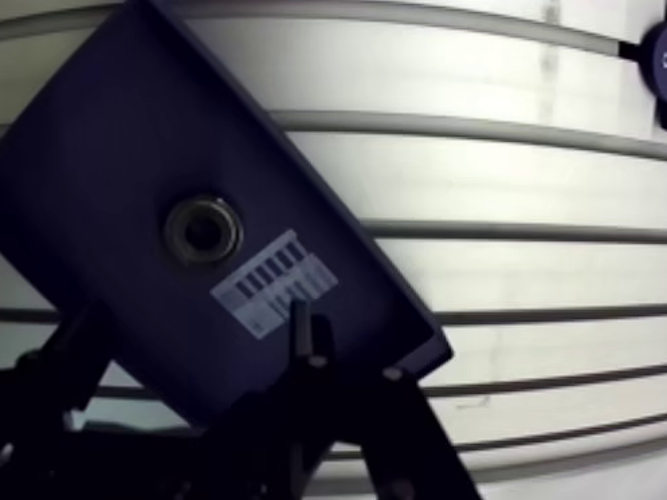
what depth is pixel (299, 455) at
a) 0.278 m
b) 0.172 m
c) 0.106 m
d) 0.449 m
c) 0.106 m
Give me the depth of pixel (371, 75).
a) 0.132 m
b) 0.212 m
b) 0.212 m
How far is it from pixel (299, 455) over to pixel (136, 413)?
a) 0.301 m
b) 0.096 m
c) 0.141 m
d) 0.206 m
d) 0.206 m
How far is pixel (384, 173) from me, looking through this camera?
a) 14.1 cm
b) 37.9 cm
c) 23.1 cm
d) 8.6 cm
c) 23.1 cm
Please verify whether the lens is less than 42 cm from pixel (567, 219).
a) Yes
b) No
a) Yes
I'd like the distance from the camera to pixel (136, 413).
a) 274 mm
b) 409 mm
a) 274 mm
